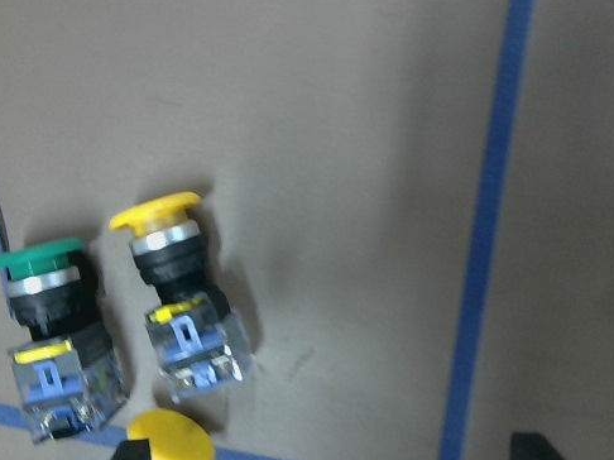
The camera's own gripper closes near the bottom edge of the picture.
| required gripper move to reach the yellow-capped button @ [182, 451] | 5.3 cm left; 3.8 cm down; 7.6 cm forward |
